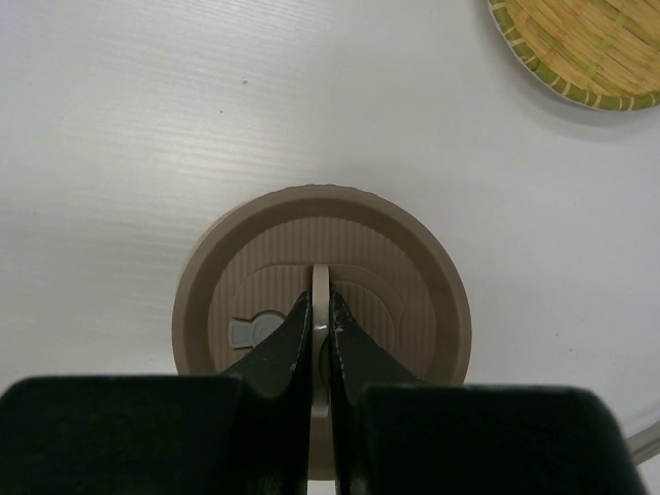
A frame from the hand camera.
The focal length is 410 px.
When you look at this photo, can you tell me which of the two, the spot at [219, 316] or the spot at [146, 408], is positioned farther away from the camera that took it?
Looks like the spot at [219, 316].
Find the depth of the spot at [123, 263]. Roughly is fine.
The camera is 0.22 meters from the spot at [123, 263].
Depth estimate for the spot at [292, 95], please. Roughly is fine.
0.23 meters from the camera.
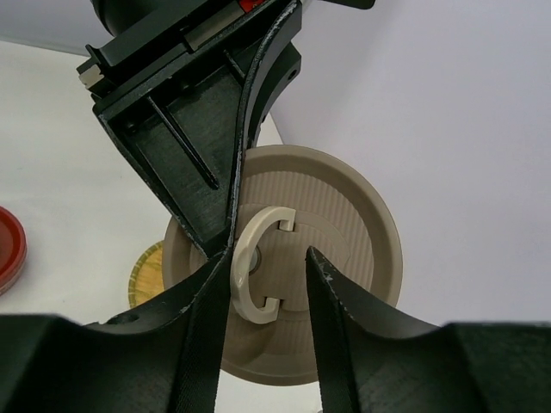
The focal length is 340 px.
When you look at this photo, can you tell me which of the two, the spot at [544, 318] or the spot at [201, 142], is positioned farther away from the camera that took it?
Looks like the spot at [544, 318].
Find the depth of the spot at [367, 40]. Roughly is fine.
The camera is 0.65 meters from the spot at [367, 40].
Depth estimate for the spot at [69, 94], please. Roughly is fine.
0.58 meters from the camera.
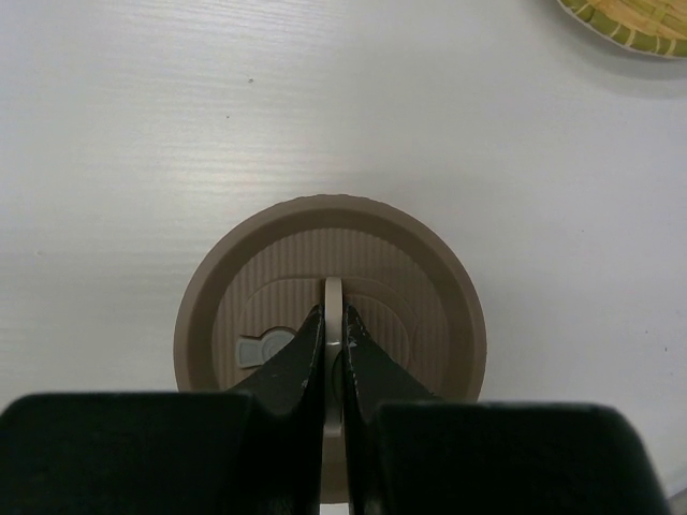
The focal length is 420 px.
When you look at this photo, can you tell me which of the two, the spot at [339, 351] or the spot at [496, 363], is positioned farther away from the camera that took it?
Looks like the spot at [496, 363].
Find the depth of the spot at [145, 76]. Roughly is fine.
The camera is 0.20 meters from the spot at [145, 76].
Depth estimate for the spot at [223, 352], please. Roughly is fine.
0.15 meters from the camera.
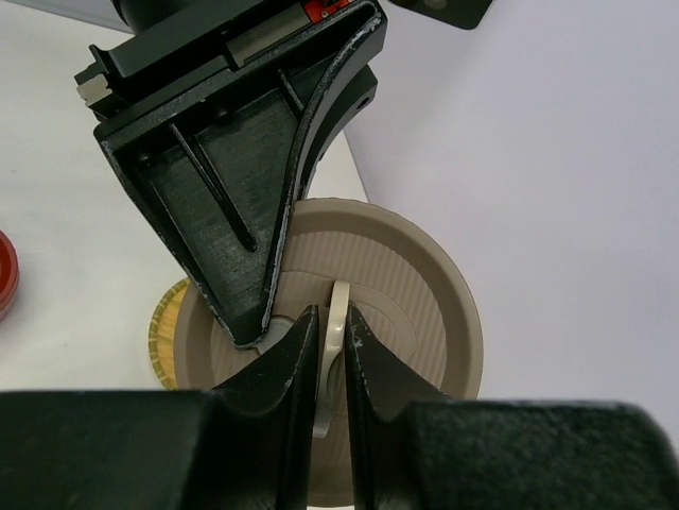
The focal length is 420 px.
When you look at this photo, can you tell me which of the two, the spot at [361, 83] or the spot at [176, 123], is positioned farther away from the camera that took it?
Looks like the spot at [361, 83].
Find the depth of the spot at [127, 333]. Roughly is fine.
The camera is 0.46 meters from the spot at [127, 333].
Depth estimate for the spot at [473, 258], please. Roughly is fine.
0.64 meters from the camera.
